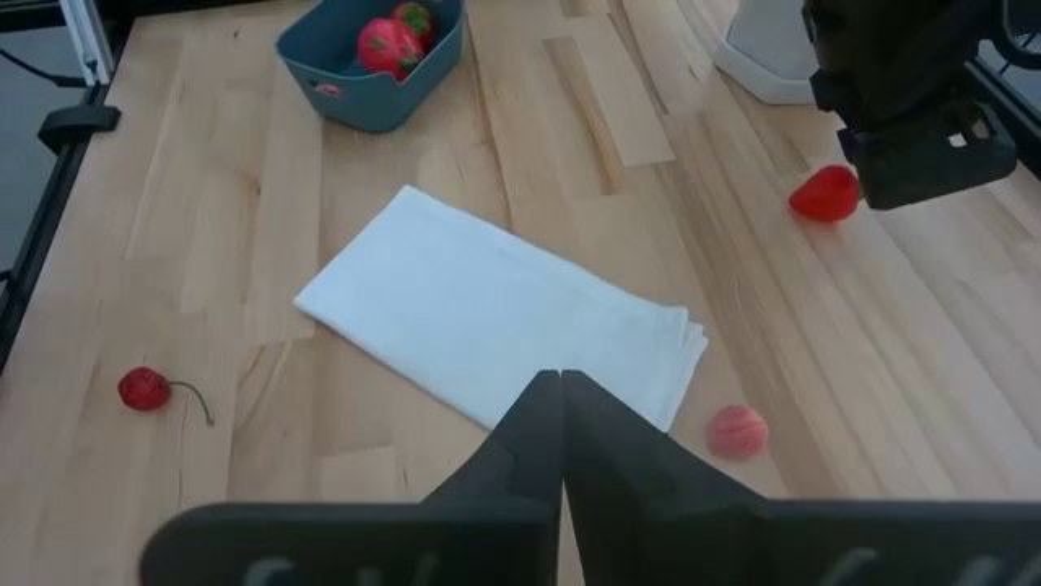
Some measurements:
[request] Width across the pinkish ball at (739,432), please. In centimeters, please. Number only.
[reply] 2.9
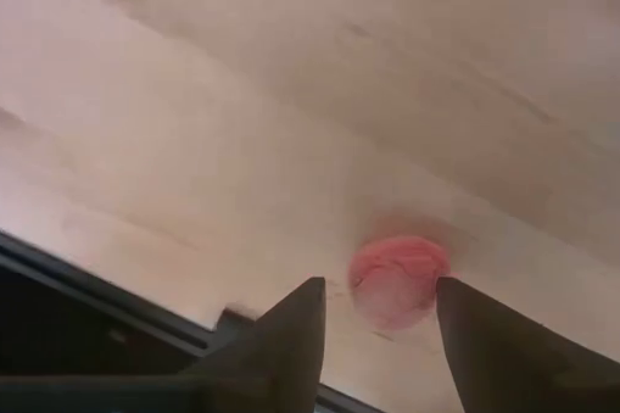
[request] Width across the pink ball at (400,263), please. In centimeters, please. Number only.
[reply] 3.0
